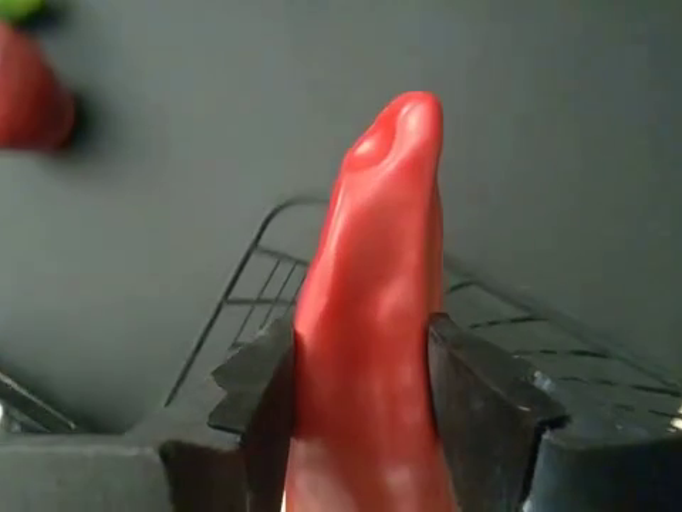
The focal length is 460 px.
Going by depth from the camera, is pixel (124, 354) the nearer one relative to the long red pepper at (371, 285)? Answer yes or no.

No.

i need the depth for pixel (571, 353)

Maybe 29.8 centimeters.

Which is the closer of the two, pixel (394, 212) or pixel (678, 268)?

Pixel (394, 212), by the look of it.

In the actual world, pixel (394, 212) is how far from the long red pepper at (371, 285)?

Looks like 1.5 centimeters.

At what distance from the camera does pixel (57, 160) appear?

32.1 centimeters, roughly.

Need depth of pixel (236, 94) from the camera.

It's about 31.3 centimeters away.

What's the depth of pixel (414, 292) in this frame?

Looks like 9.4 centimeters.

